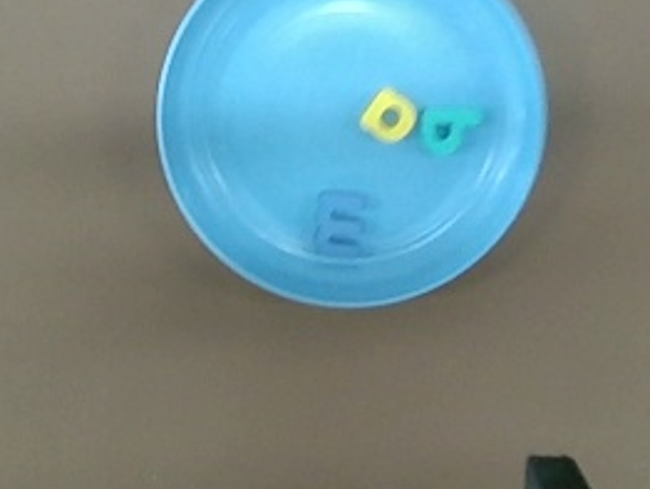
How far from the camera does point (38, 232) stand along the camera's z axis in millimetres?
528

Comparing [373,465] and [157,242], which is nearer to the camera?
[157,242]

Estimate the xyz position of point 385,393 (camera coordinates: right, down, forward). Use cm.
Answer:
(3.4, 8.2, 55.5)

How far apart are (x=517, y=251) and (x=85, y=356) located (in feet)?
0.809

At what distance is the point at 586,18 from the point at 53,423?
37.0 cm

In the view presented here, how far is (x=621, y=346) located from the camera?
1.792 ft

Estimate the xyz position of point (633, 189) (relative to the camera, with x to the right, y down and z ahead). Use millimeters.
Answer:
(166, -30, 521)

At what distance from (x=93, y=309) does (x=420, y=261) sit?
18.3 cm

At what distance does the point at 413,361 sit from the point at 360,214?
91 mm

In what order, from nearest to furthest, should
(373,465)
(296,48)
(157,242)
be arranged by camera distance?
1. (296,48)
2. (157,242)
3. (373,465)

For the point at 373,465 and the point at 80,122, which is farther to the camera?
the point at 373,465

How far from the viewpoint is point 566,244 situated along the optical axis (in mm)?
529

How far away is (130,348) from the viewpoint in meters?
0.548

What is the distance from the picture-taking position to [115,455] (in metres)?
0.566

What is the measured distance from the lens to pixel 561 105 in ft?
1.665

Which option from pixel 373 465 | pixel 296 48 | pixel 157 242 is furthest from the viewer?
pixel 373 465

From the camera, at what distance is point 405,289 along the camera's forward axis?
51.4 centimetres

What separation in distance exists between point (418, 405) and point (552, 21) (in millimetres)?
225

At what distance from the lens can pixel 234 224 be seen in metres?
0.514

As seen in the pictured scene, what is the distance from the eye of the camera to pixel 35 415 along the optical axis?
560 mm

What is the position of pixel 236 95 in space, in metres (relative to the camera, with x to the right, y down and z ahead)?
(-0.047, -0.079, 0.502)

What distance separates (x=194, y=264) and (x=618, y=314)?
235mm

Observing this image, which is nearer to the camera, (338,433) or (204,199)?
(204,199)
